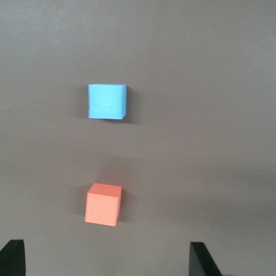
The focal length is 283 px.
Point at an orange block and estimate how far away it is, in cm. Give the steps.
Position in the image: (103, 204)
Edges: (100, 224), (105, 184)
Size in the image = sqrt((105 - 100)**2 + (224 - 184)**2) = 40 px
Actual size ~ 8.3 cm
Distance from the camera = focal length * actual size / size in the image = 283 * 8.3 / 40 = 58.7 cm
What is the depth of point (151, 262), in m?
0.64
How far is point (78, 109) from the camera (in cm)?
57.4
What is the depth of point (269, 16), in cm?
50.3
